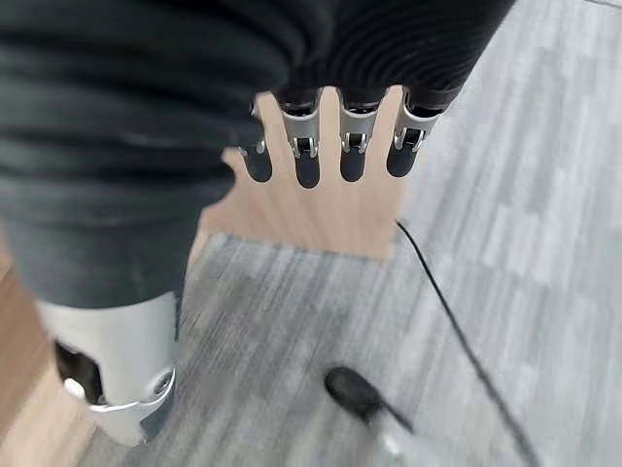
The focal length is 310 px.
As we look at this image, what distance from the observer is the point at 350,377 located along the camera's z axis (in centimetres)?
56.2

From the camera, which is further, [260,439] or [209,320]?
[209,320]

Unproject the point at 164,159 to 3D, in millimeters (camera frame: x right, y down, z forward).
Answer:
(-22, -15, 51)

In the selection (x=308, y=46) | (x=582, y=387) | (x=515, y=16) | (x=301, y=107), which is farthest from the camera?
(x=515, y=16)

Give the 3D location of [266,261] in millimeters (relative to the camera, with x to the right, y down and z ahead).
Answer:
(-65, 28, 663)

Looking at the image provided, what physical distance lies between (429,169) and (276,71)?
736 mm

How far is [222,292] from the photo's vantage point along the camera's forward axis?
0.647 meters

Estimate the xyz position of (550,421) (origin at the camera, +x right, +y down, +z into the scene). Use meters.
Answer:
(0.435, 0.297, 0.523)

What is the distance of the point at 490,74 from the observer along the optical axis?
0.793m

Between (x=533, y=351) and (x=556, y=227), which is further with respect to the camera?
(x=556, y=227)

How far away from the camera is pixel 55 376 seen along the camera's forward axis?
53.0 cm

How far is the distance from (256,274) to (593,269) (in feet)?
2.214

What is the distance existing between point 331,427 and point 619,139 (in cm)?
90.4

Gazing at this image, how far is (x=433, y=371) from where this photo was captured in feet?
1.869

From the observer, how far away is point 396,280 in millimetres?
630

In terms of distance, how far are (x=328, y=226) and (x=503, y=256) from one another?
380mm

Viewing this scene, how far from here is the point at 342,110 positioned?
0.130 m

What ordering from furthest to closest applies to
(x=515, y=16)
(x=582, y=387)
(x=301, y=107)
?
(x=515, y=16) → (x=582, y=387) → (x=301, y=107)

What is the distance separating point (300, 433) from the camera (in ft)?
1.798

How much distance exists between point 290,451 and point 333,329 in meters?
0.224

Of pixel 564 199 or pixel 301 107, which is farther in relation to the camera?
pixel 564 199

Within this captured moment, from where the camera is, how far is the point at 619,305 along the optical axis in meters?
0.574

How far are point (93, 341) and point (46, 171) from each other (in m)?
0.036
